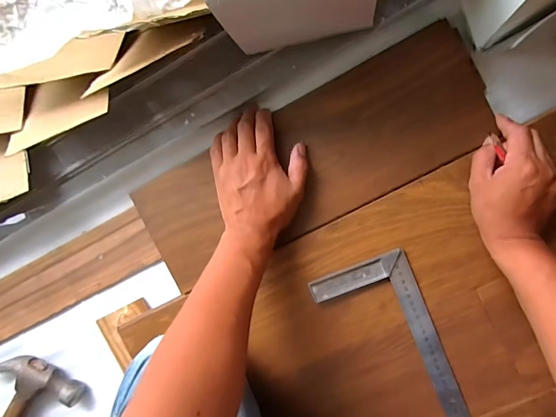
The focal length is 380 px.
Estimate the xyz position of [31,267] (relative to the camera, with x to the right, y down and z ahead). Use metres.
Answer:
(-0.357, 0.088, 0.578)

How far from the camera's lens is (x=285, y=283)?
486mm

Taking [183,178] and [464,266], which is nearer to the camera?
[464,266]

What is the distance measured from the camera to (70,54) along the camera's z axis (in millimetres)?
430

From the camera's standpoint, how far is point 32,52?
484 millimetres

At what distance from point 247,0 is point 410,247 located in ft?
1.043

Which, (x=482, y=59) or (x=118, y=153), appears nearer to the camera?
(x=482, y=59)

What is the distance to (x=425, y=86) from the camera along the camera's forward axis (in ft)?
1.440

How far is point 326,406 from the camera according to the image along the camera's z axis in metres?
0.491

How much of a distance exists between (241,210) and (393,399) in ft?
1.025

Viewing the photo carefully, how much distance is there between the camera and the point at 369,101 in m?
0.457

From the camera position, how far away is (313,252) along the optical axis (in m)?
0.480

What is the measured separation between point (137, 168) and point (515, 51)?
493 millimetres

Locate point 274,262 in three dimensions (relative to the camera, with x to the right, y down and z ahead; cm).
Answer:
(-0.3, 7.1, 48.3)

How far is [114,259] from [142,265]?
0.047 meters

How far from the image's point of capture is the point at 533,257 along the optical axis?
35.3cm

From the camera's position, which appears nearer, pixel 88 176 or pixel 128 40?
pixel 128 40

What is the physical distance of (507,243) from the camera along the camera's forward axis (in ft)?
1.243

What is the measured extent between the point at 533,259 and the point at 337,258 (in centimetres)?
21.5

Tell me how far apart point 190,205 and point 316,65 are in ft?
0.795

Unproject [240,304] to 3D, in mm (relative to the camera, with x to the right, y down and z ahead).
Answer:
(-35, 93, 362)
